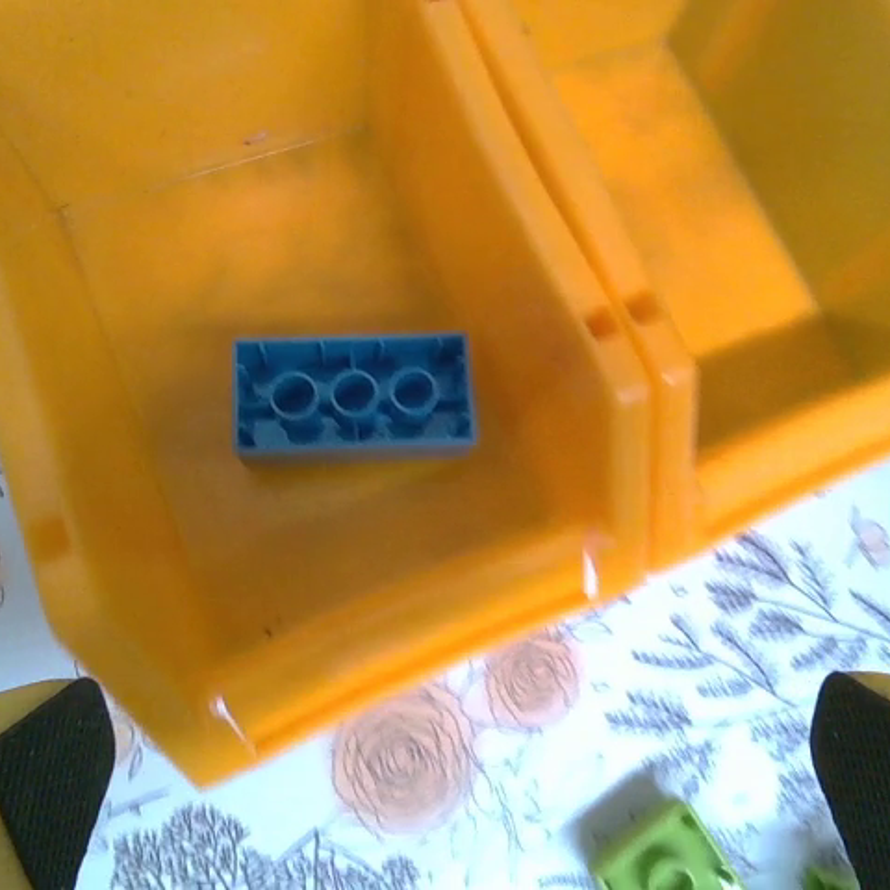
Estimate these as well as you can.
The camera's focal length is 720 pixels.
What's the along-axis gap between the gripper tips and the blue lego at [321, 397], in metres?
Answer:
0.114 metres.
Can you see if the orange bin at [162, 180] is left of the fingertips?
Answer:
Yes.
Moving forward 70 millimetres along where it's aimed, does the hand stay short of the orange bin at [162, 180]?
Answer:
Yes.
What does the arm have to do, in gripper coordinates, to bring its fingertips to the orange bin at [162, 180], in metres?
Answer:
0.089 metres left, then 0.049 metres up, then 0.163 metres forward.
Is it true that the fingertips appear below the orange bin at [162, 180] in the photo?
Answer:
Yes.
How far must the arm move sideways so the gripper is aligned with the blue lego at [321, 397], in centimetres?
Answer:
3.6 centimetres left.
